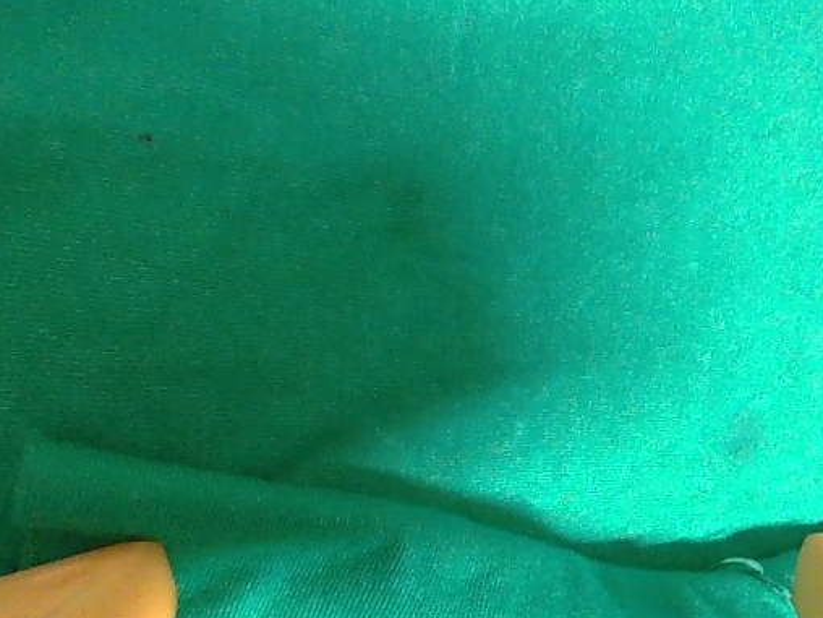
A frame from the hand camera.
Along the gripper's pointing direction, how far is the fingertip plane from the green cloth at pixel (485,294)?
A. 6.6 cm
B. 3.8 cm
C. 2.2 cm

B

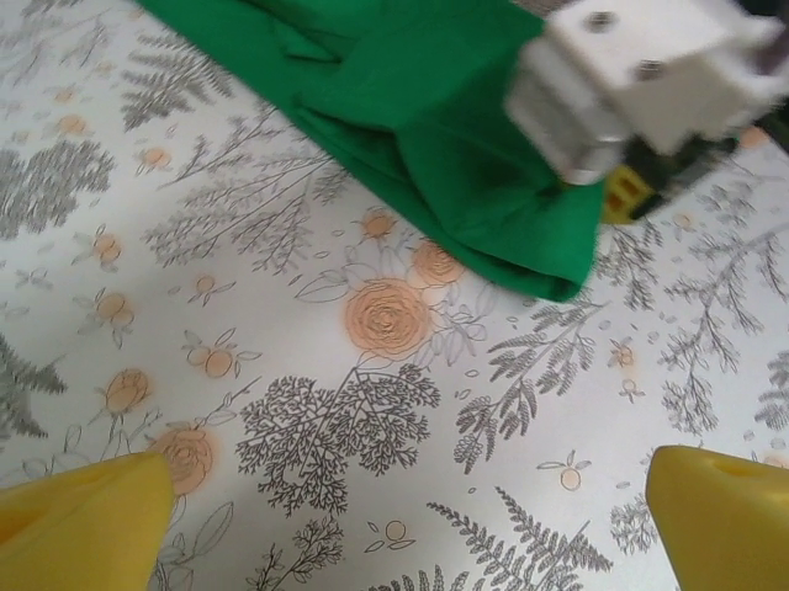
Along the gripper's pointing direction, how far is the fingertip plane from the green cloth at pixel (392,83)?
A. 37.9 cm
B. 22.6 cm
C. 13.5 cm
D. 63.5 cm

B

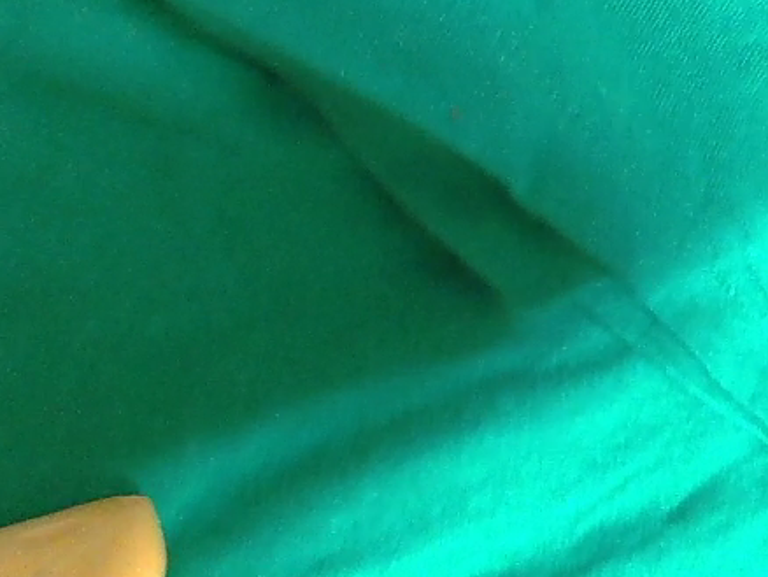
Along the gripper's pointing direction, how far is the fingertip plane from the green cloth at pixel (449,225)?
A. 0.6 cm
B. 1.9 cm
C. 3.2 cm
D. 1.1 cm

C

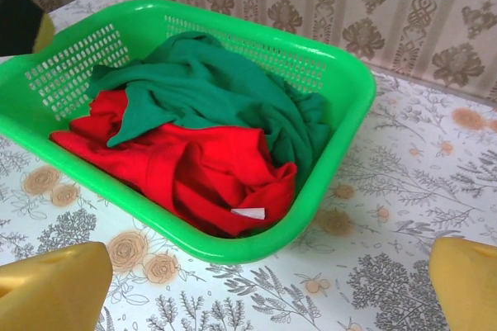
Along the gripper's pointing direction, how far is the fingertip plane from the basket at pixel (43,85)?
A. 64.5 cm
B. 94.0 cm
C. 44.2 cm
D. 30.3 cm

D

